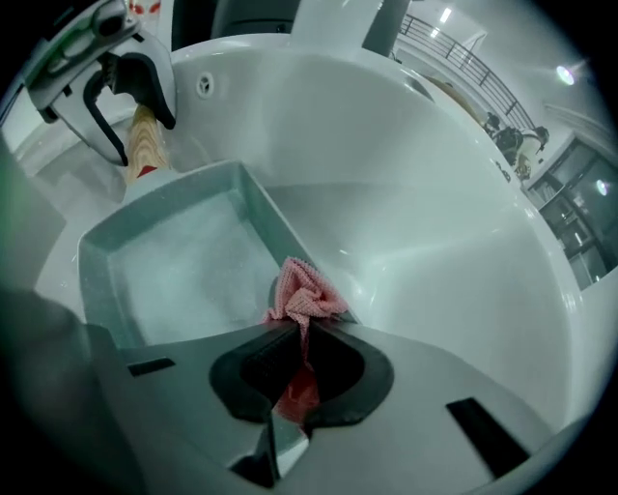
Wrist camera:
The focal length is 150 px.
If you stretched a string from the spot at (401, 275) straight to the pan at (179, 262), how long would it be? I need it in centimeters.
approx. 20.7 cm
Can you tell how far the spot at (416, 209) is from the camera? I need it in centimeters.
approx. 10.1 cm
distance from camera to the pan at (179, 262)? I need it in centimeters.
approx. 9.9 cm
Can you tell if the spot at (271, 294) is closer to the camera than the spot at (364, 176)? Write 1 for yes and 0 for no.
0
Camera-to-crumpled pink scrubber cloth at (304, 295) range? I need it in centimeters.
approx. 10.7 cm
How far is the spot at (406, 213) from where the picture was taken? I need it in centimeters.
approx. 10.8 cm
